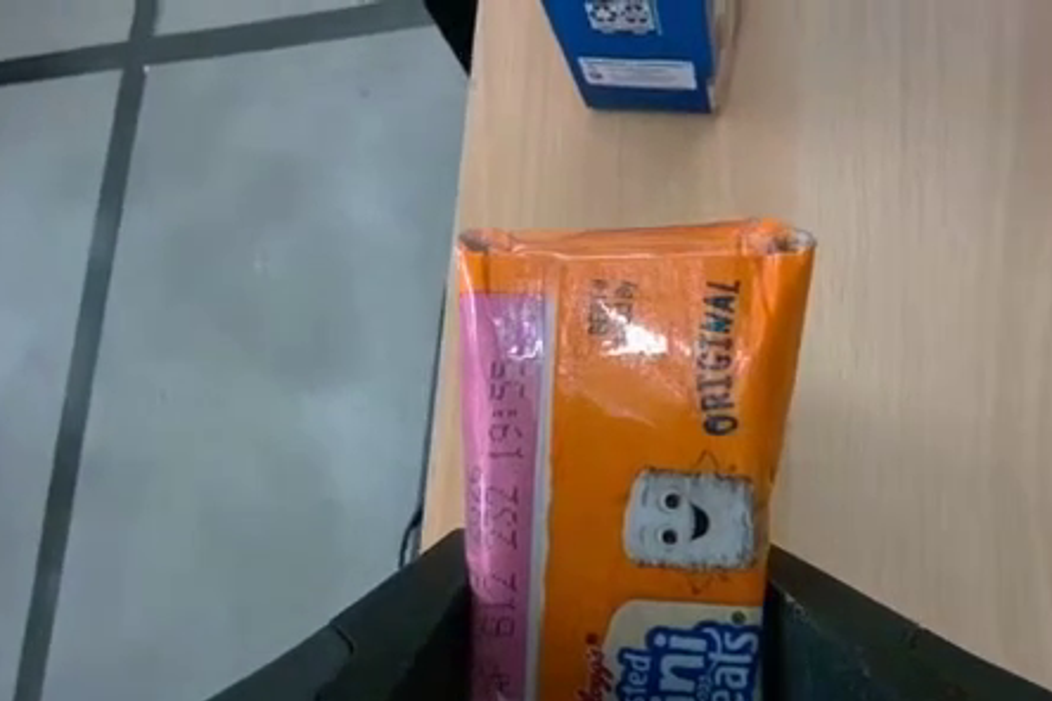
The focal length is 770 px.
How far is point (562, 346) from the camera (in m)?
0.083
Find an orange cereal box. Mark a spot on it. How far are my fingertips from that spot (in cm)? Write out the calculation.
Where the fingertips would meet: at (611, 566), depth ~ 11.0 cm
Orange cereal box: at (633, 328), depth ~ 8.2 cm
Forward = object depth - fingertip depth = 8.2 - 11.0 = -2.8 cm
Right of the fingertips ~ 0.0 cm
Down from the fingertips ~ -3.0 cm
Straight-line distance = sqrt(forward**2 + right**2 + down**2) = sqrt((-2.8)**2 + 0.0**2 + (-3.0)**2) = 4.1 cm
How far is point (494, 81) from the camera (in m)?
0.250
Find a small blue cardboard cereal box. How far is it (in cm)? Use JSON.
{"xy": [643, 46], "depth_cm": 19.8}
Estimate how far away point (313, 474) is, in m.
1.419
